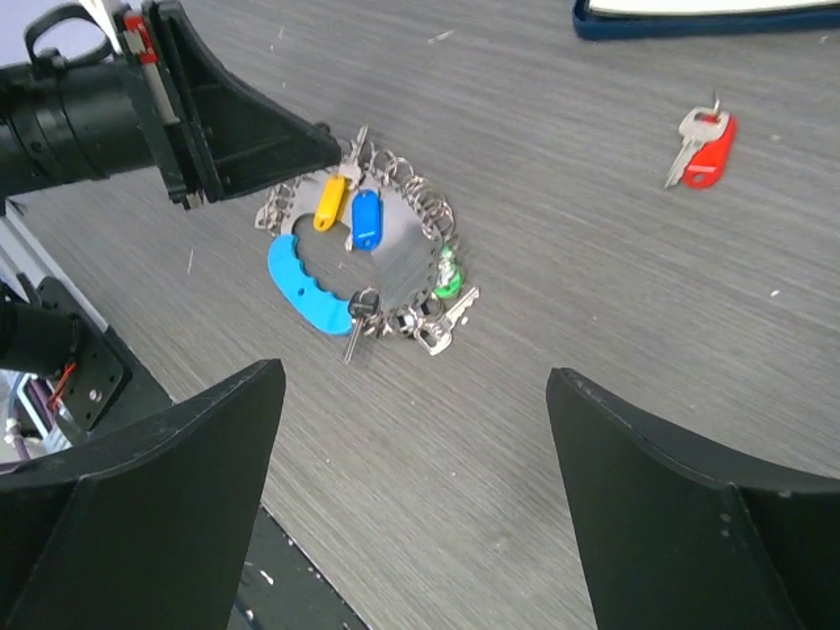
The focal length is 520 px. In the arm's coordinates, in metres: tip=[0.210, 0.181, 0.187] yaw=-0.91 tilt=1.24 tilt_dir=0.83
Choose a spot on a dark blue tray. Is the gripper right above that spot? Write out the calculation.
Dark blue tray: pixel (591, 26)
Where the gripper would land: (544, 434)
Error right in the image ≈ 0.054 m
Error up in the image ≈ 0.259 m
Image right, in the arm's axes = (cos(yaw), sin(yaw)) = (cos(-0.91), sin(-0.91)) = (0.614, -0.790)
Image up, in the arm's axes = (-sin(yaw), cos(yaw)) = (0.790, 0.614)
Move = error right × image right + error up × image up = 0.054 × (0.614, -0.790) + 0.259 × (0.790, 0.614) = (0.238, 0.116) m
Target = tip + move = (0.210, 0.181) + (0.238, 0.116) = (0.448, 0.297) m
Distance to move = √(0.238² + 0.116²) = 0.265 m
Lined up (within 0.02 m)? 0.265 ≥ 0.02, so no
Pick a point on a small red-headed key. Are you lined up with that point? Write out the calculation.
Small red-headed key: pixel (706, 167)
Where the gripper would land: (544, 434)
Error right in the image ≈ 0.105 m
Error up in the image ≈ 0.145 m
Image right, in the arm's axes = (cos(yaw), sin(yaw)) = (cos(-0.91), sin(-0.91)) = (0.614, -0.790)
Image up, in the arm's axes = (-sin(yaw), cos(yaw)) = (0.790, 0.614)
Move = error right × image right + error up × image up = 0.105 × (0.614, -0.790) + 0.145 × (0.790, 0.614) = (0.179, 0.006) m
Target = tip + move = (0.210, 0.181) + (0.179, 0.006) = (0.389, 0.187) m
Distance to move = √(0.179² + 0.006²) = 0.179 m
Lined up (within 0.02 m)? 0.179 ≥ 0.02, so no
